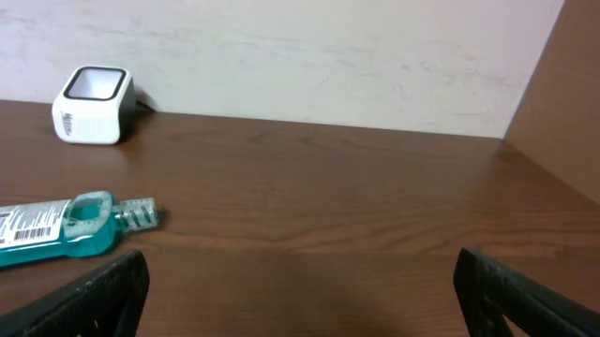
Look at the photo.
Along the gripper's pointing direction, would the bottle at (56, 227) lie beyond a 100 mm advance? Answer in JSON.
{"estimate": true}
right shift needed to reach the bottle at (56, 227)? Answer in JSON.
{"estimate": false}
